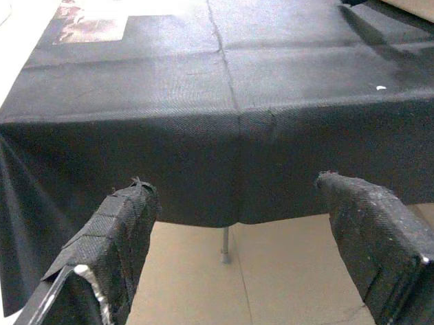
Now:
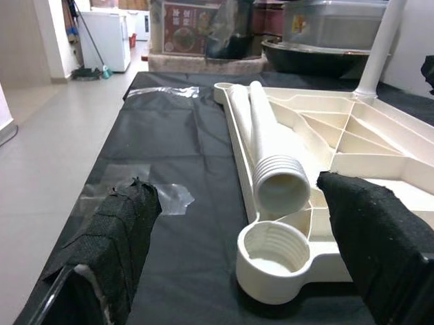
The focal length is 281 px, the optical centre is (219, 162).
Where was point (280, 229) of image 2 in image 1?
out of view
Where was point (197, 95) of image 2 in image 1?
out of view
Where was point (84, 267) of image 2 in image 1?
on the gripper
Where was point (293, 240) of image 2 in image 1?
out of view
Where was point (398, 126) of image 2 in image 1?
out of view
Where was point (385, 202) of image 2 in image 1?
on the gripper
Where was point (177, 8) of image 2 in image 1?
out of view
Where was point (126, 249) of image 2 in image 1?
on the gripper
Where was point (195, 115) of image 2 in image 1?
out of view
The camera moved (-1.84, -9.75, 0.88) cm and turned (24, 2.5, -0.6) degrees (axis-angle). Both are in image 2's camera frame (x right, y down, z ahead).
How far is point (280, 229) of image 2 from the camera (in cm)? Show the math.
Same point in image 1: out of view, so can't triangulate
Depth by eye ≈ 22.9 cm
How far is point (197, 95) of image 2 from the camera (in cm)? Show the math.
Same point in image 1: out of view, so can't triangulate
Depth by eye ≈ 65.6 cm
